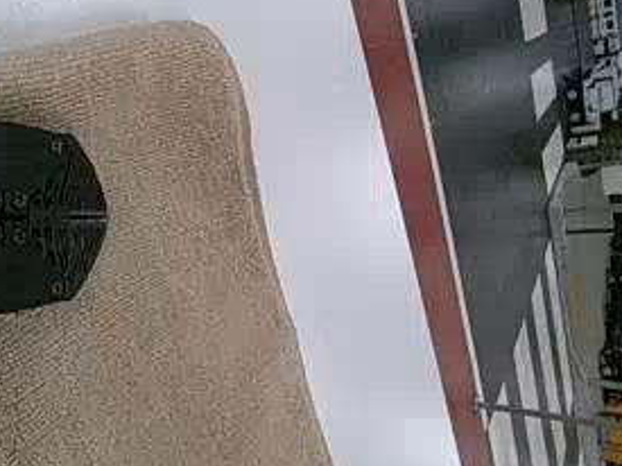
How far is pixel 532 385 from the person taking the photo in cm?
481.1

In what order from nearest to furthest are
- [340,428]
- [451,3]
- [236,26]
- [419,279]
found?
[236,26] < [340,428] < [419,279] < [451,3]

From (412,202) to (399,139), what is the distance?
0.347 m

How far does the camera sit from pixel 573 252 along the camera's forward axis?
7314mm

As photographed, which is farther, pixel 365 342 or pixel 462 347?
pixel 462 347

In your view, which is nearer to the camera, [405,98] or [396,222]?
[396,222]

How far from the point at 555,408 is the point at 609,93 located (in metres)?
5.243

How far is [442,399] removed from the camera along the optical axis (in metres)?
0.536

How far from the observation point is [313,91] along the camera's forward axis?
363 millimetres

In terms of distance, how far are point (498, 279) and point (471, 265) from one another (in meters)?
0.737

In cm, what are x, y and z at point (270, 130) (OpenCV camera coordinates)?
(-2.7, -6.8, 32.0)

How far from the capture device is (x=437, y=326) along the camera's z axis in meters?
2.833

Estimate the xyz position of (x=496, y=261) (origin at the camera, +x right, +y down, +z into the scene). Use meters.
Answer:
(1.477, 0.224, 4.075)

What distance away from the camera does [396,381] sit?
0.454 metres

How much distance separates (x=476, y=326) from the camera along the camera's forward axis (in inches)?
136.74

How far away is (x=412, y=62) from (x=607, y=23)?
1274.3 centimetres

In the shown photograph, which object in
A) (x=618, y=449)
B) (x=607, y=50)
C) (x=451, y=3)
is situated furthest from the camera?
(x=607, y=50)

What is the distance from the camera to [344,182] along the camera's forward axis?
39.4cm

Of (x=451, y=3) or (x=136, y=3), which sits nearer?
(x=136, y=3)

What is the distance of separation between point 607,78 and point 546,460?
6042 mm

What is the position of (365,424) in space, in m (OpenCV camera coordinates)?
(0.043, 0.154, 0.403)

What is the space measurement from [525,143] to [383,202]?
220.17 inches

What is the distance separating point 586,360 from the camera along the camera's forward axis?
24.959 feet
